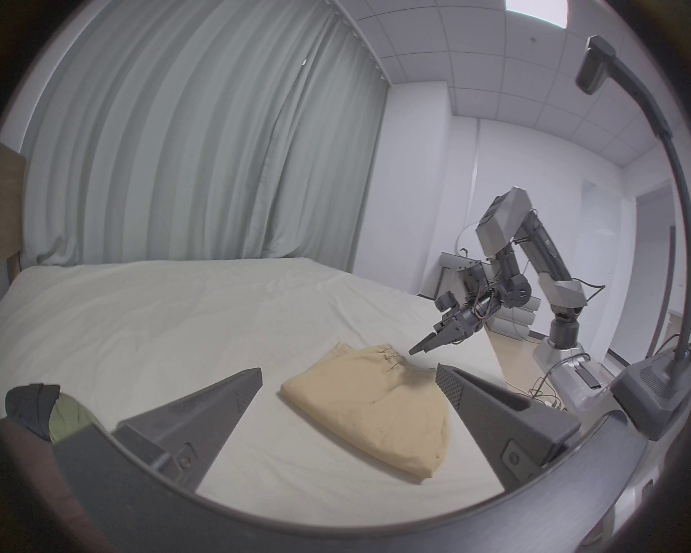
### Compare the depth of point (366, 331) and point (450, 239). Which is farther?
Point (450, 239).

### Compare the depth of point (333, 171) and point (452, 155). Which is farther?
Point (452, 155).

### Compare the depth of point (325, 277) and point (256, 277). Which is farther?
Point (325, 277).

